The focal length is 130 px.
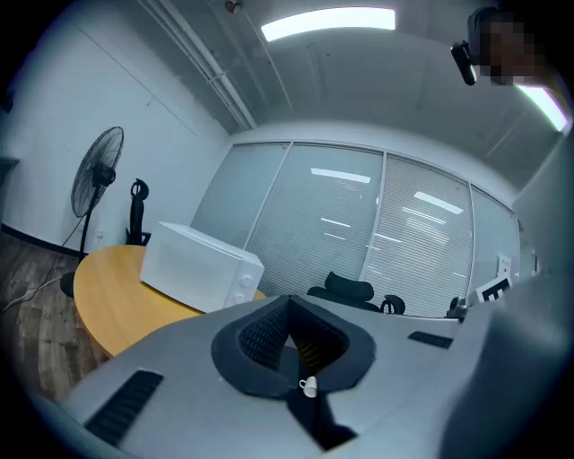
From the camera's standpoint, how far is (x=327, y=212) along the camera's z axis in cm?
121.2

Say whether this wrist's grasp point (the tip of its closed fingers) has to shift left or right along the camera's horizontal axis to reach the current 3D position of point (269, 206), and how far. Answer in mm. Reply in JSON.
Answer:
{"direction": "left", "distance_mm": 205}

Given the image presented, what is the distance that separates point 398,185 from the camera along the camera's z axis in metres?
1.061

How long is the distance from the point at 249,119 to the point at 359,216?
217.1 centimetres

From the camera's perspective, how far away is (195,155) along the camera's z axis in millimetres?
1664

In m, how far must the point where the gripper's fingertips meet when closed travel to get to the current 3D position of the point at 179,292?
0.535

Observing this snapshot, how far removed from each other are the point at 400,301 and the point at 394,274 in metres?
0.310

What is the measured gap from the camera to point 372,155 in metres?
1.227

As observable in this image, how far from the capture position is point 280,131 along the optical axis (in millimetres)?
1728

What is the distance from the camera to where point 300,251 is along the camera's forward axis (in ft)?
3.887

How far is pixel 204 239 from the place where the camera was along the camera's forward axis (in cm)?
49.6

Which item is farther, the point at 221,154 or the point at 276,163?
the point at 221,154

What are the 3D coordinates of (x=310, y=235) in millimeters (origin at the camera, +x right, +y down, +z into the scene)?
(201, 63, 1199)

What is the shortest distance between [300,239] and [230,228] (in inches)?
32.52

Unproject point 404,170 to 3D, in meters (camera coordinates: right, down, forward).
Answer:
(1.190, -0.589, 1.072)

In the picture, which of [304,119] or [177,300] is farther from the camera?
[304,119]

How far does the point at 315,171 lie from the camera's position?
1.370 metres

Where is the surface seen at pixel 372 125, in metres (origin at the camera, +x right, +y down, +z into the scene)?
(1.071, -1.304, 1.316)

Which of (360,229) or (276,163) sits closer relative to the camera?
(360,229)

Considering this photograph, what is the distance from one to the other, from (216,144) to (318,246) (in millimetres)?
2281

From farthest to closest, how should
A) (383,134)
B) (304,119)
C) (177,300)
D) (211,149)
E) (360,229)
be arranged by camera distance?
(211,149), (304,119), (383,134), (360,229), (177,300)

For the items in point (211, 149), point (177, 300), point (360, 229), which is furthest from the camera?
point (211, 149)

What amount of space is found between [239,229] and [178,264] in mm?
1055

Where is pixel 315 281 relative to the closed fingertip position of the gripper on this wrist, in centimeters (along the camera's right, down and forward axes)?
(21.7, 38.7, 96.7)

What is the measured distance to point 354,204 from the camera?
1.154 meters

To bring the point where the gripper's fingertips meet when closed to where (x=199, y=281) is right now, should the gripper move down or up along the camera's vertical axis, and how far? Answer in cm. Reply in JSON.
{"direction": "down", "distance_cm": 13.8}

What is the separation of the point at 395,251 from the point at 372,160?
943mm
